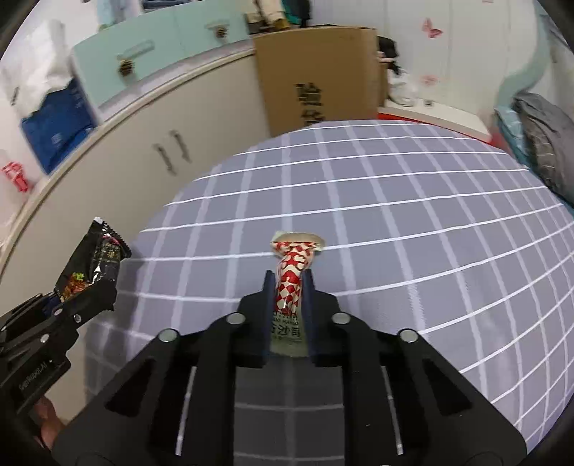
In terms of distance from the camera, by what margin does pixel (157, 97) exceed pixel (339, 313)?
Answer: About 40.7 cm.
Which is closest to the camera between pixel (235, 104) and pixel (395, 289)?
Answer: Pixel (395, 289).
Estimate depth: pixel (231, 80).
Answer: About 70.4 cm.
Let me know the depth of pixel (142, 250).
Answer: About 17.4 cm.
